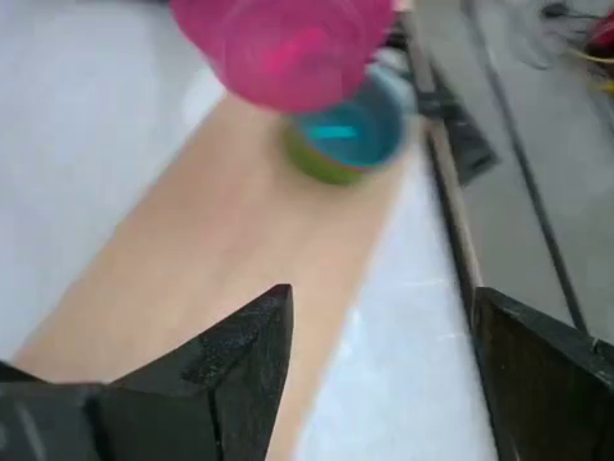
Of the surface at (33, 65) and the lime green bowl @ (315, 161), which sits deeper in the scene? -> The surface at (33, 65)
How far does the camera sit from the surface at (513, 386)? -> 8.1 cm
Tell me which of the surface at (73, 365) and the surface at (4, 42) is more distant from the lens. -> The surface at (4, 42)
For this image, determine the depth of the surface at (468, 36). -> 246.9 cm
